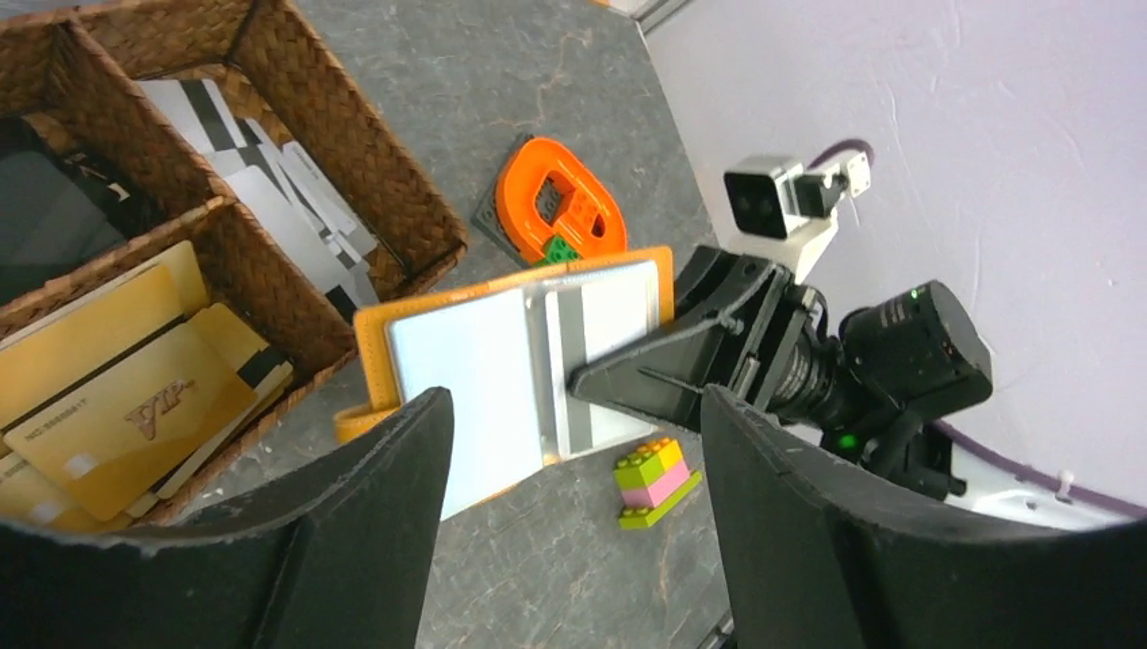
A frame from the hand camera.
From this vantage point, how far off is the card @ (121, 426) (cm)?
27.0
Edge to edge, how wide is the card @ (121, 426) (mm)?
54
